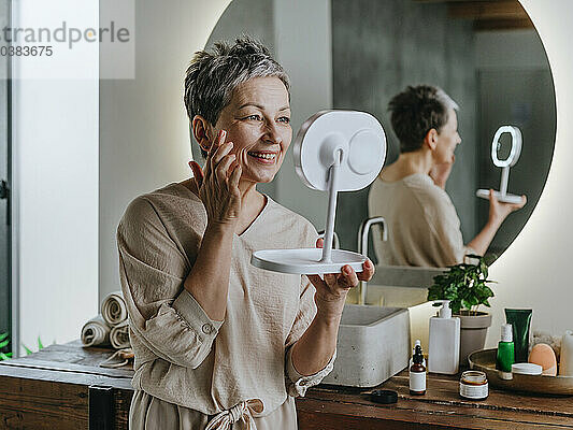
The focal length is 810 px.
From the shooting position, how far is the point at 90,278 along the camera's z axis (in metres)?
3.18

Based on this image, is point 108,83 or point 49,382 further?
point 108,83

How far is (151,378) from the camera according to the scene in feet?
5.11

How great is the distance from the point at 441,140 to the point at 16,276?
1.92m

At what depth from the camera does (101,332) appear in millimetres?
2430

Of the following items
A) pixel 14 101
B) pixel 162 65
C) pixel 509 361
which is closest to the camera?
pixel 509 361

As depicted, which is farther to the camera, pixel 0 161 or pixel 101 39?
pixel 0 161

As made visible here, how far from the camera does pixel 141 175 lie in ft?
9.03

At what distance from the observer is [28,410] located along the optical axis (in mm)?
2147

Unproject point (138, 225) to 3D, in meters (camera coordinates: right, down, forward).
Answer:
(-0.28, 0.02, 1.51)

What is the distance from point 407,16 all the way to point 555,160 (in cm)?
58

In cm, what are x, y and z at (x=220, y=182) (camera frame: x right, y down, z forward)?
(-11, -6, 136)

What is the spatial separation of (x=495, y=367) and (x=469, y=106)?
718mm

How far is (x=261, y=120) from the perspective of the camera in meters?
1.50

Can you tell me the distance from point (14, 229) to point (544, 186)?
2124 mm

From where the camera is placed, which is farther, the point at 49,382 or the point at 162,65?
the point at 162,65

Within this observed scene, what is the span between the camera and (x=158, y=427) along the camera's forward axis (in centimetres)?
158

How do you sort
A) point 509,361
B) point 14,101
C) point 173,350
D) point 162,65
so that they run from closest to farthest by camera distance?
point 173,350, point 509,361, point 162,65, point 14,101

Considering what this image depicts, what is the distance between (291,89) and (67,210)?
3.86ft

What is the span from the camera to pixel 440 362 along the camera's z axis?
2.10m

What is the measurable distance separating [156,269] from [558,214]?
1191 mm

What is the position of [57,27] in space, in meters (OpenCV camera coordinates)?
(-0.89, -0.73, 3.15)

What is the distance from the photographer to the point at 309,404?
189cm
